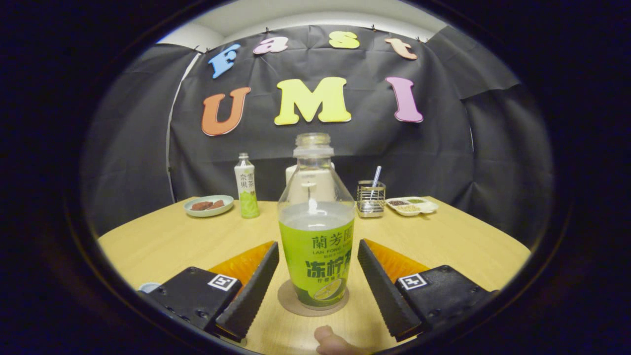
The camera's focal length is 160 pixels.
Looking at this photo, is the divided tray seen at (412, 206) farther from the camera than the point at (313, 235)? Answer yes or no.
Yes
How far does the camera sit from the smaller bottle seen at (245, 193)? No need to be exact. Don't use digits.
Four hundred forty-one millimetres
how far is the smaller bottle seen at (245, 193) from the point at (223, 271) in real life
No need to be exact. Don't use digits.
Three hundred ninety-six millimetres
